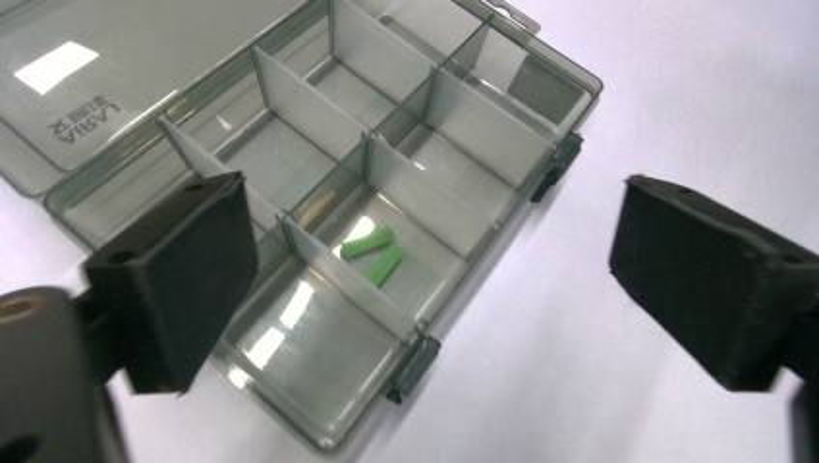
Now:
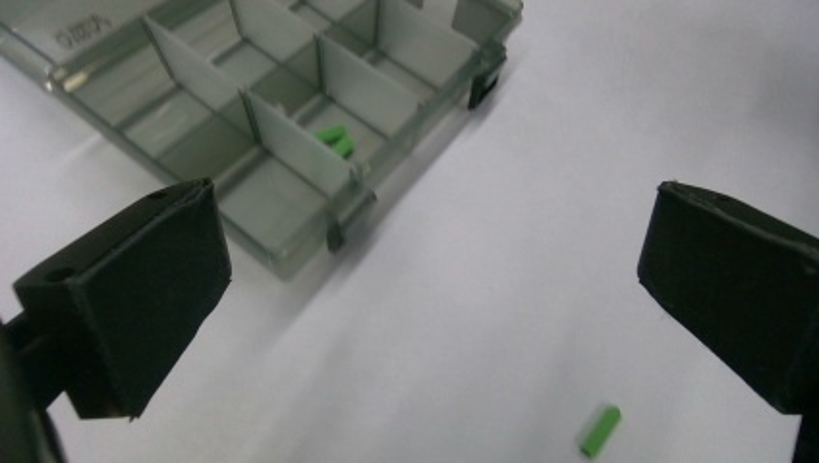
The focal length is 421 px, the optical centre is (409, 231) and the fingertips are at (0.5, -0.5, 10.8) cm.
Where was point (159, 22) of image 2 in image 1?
[177, 120]
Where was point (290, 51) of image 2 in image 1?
[341, 149]
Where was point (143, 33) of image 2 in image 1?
[158, 130]
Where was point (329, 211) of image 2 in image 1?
[390, 379]
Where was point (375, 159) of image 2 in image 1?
[443, 306]
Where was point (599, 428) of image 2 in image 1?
out of view
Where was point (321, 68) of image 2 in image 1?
[367, 158]
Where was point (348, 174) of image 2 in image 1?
[413, 335]
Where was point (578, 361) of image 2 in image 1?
out of view
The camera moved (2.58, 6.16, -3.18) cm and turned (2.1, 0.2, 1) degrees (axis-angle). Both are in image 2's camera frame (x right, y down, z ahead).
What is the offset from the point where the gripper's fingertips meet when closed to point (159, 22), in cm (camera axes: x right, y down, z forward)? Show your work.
Match in image 1: (177, 120)
Lens distortion: small
Without the rotation = (177, 120) rotated by (-2.1, -0.2, -1) degrees = (175, 140)
Disparity in y = 140 − 22 = 118 px
Pixels from centre = 140 − 231 = -91 px
Depth = (focal length × move down − pixels from centre × move ahead) / disparity = (421 × 6.16 − (-91) × (-3.18)) / 118 = (2593.36 − 289.38) / 118 = 2303.98 / 118 = 19.5 cm
Right of the camera ≈ -11.7 cm
Down from the camera ≈ -9.9 cm
Offset = (right, down, depth) − fingertips = (-11.7, -9.9, 19.5) − (0.5, -0.5, 10.8) = (-12.2, -9.4, 8.7) cm
Between the fingers? no
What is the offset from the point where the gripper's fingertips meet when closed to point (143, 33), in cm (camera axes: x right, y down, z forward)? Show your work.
Match in image 1: (158, 130)
Lens distortion: small
Without the rotation = (158, 130) rotated by (-2.1, -0.2, -1) degrees = (156, 150)
Disparity in y = 150 − 33 = 117 px
Pixels from centre = 150 − 231 = -81 px
Depth = (focal length × move down − pixels from centre × move ahead) / disparity = (421 × 6.16 − (-81) × (-3.18)) / 117 = (2593.36 − 257.58) / 117 = 2335.78 / 117 = 20.0 cm
Right of the camera ≈ -12.8 cm
Down from the camera ≈ -9.5 cm
Offset = (right, down, depth) − fingertips = (-12.8, -9.5, 20.0) − (0.5, -0.5, 10.8) = (-13.3, -9.0, 9.2) cm
Between the fingers? no
